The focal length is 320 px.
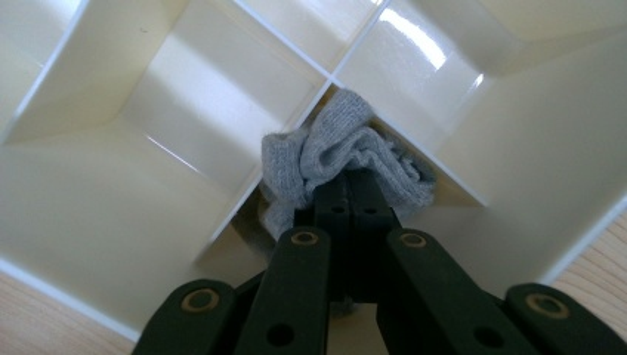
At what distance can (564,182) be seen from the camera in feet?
0.247

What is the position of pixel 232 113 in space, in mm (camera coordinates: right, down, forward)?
(-32, -26, 128)

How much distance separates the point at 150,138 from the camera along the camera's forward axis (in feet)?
0.421

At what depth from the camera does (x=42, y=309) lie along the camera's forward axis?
148 millimetres

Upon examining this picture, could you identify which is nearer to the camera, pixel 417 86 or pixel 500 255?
pixel 500 255

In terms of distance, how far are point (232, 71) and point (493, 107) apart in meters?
0.100

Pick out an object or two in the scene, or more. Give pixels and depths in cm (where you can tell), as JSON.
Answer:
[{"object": "partitions", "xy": [170, 95], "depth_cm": 12.5}, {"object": "bunched grey sock", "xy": [336, 151]}]

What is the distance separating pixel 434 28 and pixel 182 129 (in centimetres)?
10.7

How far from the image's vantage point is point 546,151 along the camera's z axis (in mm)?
86

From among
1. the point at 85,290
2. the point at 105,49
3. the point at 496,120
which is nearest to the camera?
the point at 85,290

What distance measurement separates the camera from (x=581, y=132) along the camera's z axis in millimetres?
80

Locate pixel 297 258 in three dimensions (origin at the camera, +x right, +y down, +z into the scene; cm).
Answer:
(-0.3, 1.6, 6.3)

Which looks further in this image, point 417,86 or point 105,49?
point 417,86

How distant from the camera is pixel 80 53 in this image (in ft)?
0.275

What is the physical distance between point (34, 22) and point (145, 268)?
0.349 feet

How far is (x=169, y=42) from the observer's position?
12.1cm

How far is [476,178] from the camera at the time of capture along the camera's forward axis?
0.342ft

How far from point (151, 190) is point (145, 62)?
48 mm
